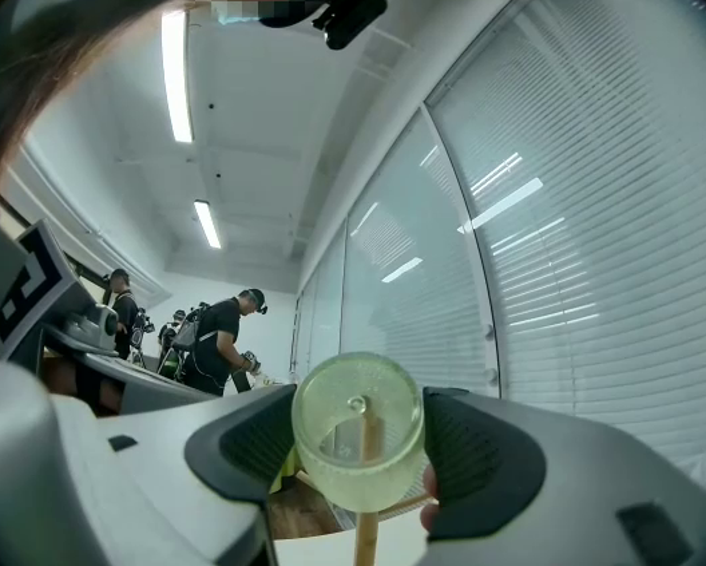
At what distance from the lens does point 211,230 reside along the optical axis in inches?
108.24

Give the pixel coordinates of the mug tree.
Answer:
(360, 558)

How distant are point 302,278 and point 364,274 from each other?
9.066 feet

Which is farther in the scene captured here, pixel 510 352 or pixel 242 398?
pixel 510 352

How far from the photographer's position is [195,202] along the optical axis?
7.197 ft

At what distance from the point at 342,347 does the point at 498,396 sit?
1073 mm

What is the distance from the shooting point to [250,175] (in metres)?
2.520

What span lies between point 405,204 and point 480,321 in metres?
0.669

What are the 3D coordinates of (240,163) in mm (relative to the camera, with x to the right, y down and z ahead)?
(-1525, -1604, 2315)

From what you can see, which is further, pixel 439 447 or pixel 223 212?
pixel 223 212

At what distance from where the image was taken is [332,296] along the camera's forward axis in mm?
1797

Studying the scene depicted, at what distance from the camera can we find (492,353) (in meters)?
0.405

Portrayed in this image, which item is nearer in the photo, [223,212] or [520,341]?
[520,341]

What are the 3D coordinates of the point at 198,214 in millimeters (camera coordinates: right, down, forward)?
(-2178, -967, 2397)

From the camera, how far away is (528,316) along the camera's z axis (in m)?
0.363

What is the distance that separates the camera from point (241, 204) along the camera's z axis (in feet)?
9.902

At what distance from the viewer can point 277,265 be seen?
442.9 cm

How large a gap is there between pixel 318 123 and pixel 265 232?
2424mm
